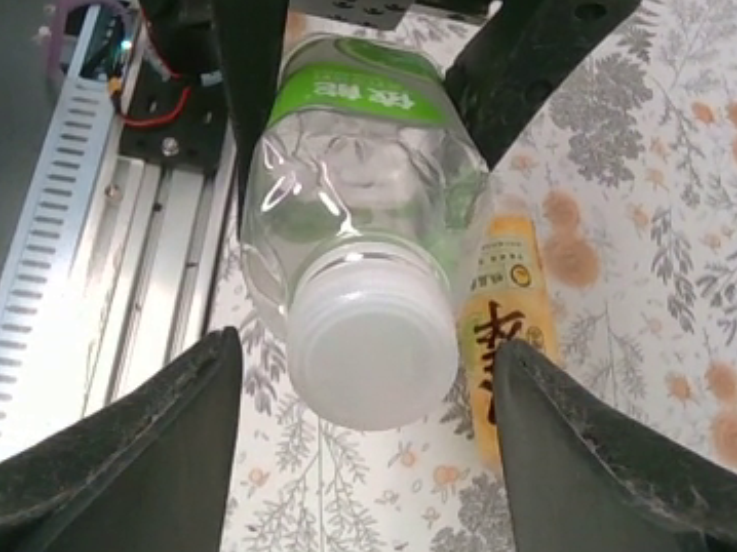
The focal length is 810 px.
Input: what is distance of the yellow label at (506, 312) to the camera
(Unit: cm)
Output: roughly 51.0 centimetres
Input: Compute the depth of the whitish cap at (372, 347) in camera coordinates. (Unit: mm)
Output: roughly 149 millimetres
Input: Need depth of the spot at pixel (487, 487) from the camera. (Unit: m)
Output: roughly 0.524 metres
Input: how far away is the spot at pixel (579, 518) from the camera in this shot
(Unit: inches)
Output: roughly 3.4 inches
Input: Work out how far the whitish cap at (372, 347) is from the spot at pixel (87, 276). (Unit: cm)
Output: roughly 42.0 centimetres
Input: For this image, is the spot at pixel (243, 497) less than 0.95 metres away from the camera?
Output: yes
